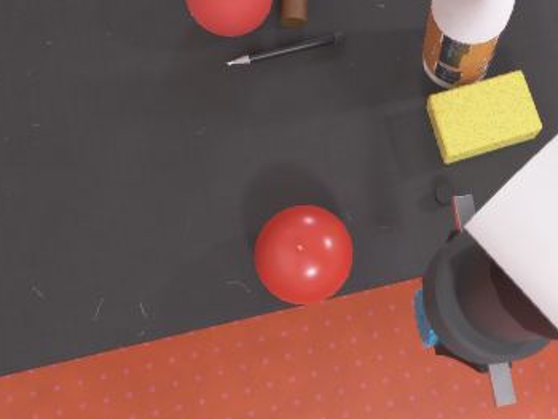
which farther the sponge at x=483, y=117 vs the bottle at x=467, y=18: The sponge.
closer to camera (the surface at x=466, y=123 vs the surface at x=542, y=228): The surface at x=542, y=228.
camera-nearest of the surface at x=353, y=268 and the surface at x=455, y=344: The surface at x=455, y=344.
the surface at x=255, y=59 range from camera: 79.3 centimetres.
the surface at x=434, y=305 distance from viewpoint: 47.3 centimetres.
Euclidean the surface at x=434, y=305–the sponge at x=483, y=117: 30.5 centimetres.
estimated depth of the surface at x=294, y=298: 70.4 centimetres.
